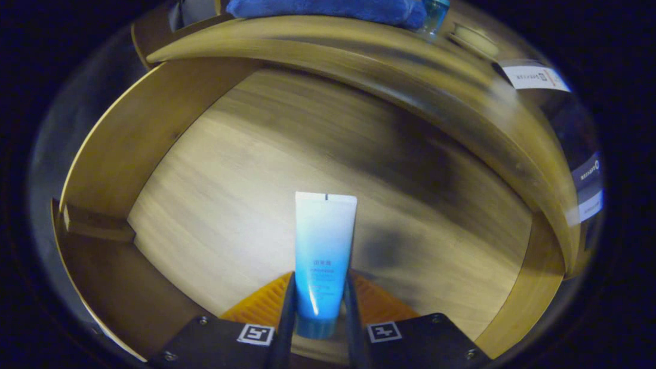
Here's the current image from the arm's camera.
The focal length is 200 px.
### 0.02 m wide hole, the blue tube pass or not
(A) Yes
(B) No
(B)

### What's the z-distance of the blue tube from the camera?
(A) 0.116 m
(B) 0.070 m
(A)

